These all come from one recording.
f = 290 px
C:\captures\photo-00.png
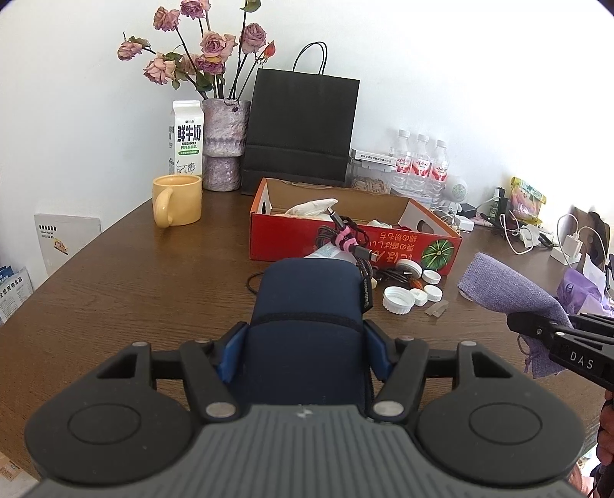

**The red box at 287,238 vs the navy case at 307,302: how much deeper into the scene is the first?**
Roughly 10.3 in.

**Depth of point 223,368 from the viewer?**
Approximately 3.7 in.

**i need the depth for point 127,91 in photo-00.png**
Close to 25.8 in.

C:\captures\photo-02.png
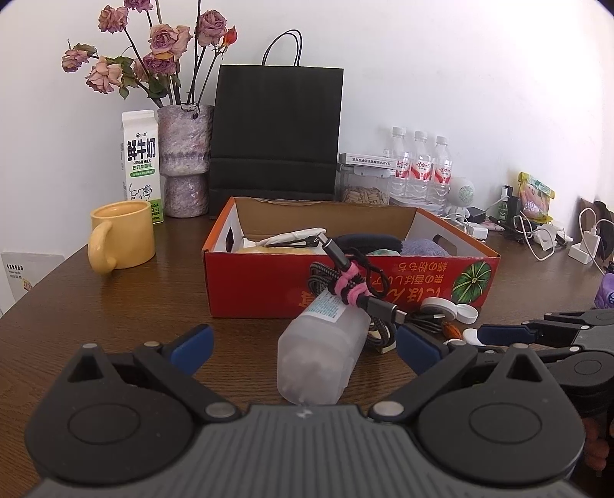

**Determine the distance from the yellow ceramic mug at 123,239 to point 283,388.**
I get 11.7 in.

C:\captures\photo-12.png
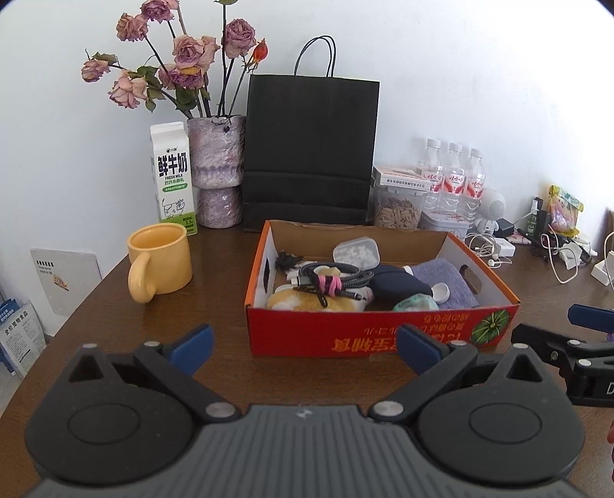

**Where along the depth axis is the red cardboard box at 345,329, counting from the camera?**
The red cardboard box at 345,329 sits about 10.9 in away.

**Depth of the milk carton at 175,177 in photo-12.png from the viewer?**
Estimated at 19.8 in.

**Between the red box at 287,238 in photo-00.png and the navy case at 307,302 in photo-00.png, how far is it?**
They're about 10.5 in apart.

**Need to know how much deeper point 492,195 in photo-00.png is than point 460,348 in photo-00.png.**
Something like 29.4 in.

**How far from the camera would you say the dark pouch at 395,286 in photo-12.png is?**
It's roughly 13.2 in from the lens.

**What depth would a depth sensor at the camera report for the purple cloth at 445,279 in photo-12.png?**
That's 15.4 in.

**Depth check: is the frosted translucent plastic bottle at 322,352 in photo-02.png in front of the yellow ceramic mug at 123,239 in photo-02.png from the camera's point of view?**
yep

